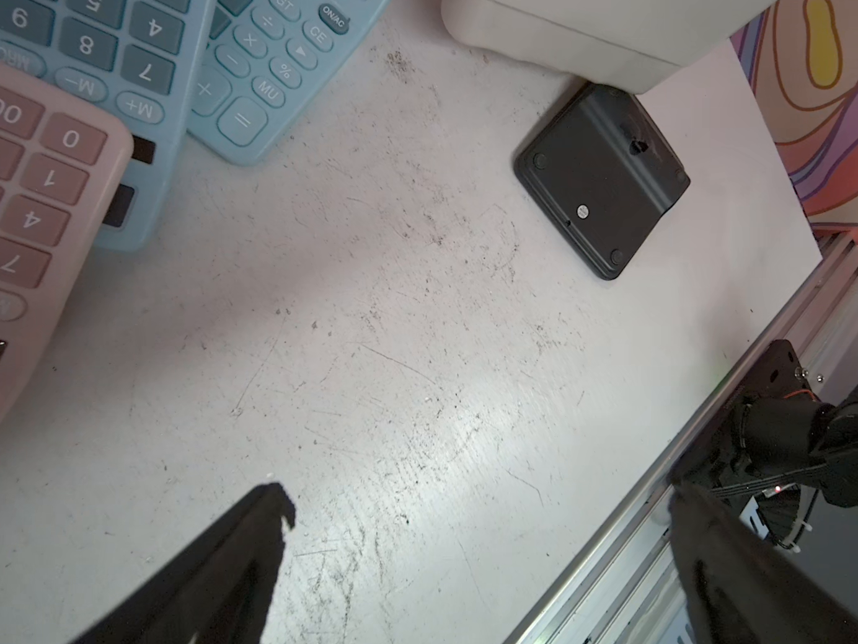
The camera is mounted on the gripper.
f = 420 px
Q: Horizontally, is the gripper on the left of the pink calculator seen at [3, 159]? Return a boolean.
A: false
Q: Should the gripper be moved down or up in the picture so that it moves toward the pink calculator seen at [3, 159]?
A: up
